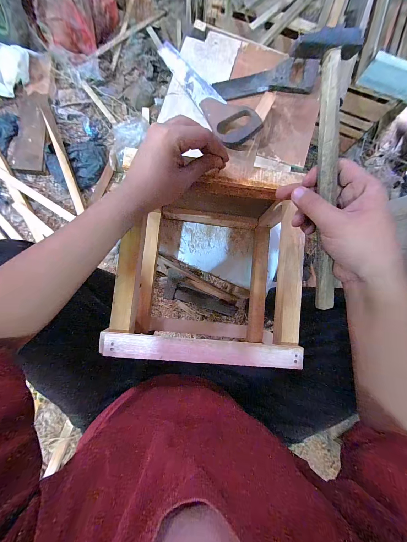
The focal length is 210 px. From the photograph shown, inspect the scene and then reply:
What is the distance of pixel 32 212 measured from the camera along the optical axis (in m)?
0.821

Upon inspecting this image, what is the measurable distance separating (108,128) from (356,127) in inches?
39.95

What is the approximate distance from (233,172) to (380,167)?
3.822 feet

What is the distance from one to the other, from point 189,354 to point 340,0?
1032 mm

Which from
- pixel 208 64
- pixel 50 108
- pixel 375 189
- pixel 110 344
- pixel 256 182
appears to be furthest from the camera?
pixel 50 108

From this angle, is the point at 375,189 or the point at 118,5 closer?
the point at 375,189

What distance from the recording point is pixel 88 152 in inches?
33.94

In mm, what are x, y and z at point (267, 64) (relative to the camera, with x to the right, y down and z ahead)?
(171, -547, 577)

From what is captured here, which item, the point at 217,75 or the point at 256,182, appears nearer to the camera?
the point at 256,182

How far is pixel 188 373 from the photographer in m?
0.399

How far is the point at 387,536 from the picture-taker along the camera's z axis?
0.211 m

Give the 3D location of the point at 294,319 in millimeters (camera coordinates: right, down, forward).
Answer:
(137, 74, 312)

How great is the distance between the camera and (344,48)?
0.211 meters

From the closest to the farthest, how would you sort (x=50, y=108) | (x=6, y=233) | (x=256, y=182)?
(x=256, y=182)
(x=6, y=233)
(x=50, y=108)

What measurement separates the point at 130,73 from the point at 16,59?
1.517ft

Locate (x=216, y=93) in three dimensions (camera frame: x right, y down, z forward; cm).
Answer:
(3.3, -44.8, 55.2)

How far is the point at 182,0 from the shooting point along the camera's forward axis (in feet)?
3.337

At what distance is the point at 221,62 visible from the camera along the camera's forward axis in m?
0.577

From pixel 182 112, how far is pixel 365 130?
739mm

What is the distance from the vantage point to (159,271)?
78.4cm

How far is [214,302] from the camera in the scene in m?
0.793

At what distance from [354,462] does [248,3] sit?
1.047 m

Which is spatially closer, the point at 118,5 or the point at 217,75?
the point at 217,75
